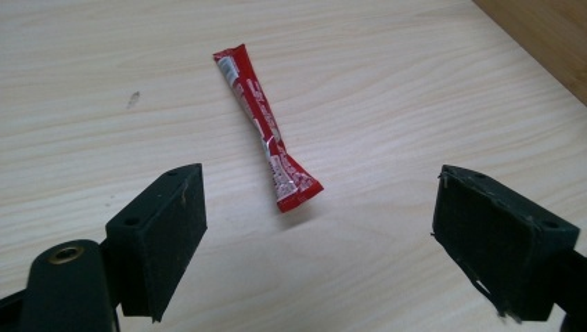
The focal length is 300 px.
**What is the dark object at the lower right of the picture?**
It is one of the gripper's black fingers.

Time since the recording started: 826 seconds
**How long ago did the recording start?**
The recording started 826 seconds ago.

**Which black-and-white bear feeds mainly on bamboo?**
The giant panda

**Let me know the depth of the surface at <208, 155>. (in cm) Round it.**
20

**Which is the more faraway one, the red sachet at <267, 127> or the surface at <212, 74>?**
surface at <212, 74>

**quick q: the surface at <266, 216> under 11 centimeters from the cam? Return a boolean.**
False

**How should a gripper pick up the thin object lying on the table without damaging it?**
Grip it gently across its narrow middle so that it doesn't burst or tear.

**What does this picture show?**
A slim red stick packet with white printing lies on a pale wood-grain surface, with two black gripper fingers reaching in from the lower corners.

